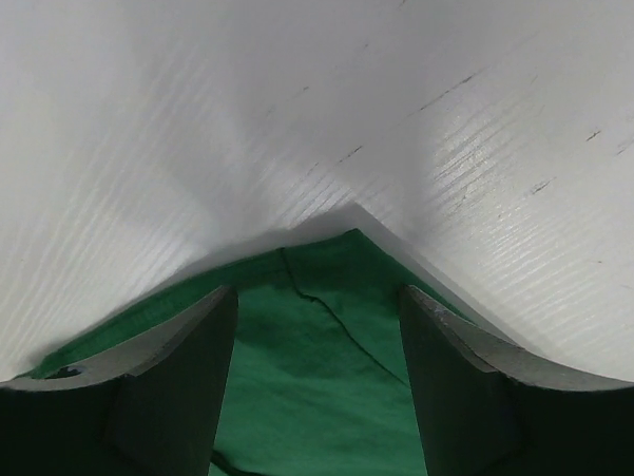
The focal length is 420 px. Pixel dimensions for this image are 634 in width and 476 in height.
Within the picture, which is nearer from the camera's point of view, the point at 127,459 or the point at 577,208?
the point at 127,459

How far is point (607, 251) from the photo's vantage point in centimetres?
14.5

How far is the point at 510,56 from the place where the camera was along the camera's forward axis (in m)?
0.111

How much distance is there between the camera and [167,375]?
8.5 centimetres

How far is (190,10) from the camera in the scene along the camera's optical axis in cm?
11.2

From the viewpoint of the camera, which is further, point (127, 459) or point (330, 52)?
point (330, 52)

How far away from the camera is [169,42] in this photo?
11.7cm

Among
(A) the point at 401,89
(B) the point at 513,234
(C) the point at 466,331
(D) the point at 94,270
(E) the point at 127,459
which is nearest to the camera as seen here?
(E) the point at 127,459

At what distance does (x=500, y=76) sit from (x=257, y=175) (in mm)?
78

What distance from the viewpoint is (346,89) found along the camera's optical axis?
4.72 inches

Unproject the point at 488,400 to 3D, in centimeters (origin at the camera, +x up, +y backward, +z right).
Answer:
(-2.8, -7.1, 2.9)

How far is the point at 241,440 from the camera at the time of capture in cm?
22.0

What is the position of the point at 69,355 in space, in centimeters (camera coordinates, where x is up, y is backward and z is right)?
(-5.8, -20.5, -12.3)

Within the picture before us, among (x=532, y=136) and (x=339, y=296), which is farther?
(x=339, y=296)

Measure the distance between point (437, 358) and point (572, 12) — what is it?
0.093 metres

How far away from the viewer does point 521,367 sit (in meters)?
0.075

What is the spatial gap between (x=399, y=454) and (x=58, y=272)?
0.183 metres

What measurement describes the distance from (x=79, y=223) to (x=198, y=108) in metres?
0.071

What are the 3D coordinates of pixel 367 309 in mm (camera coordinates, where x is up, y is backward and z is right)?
(-27, -159, 19)

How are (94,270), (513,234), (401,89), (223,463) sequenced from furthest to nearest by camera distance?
(223,463) > (94,270) > (513,234) > (401,89)

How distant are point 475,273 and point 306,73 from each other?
9.4 cm

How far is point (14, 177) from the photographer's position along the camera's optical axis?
0.150 metres

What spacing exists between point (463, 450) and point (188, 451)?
63mm
